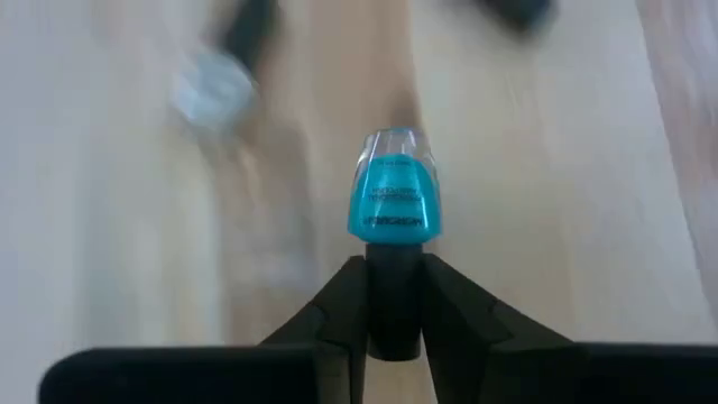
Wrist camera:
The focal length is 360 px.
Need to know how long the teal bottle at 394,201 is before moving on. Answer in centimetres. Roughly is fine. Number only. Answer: 3
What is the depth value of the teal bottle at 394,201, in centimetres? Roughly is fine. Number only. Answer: 10
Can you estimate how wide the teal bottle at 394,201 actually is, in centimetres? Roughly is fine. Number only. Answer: 2
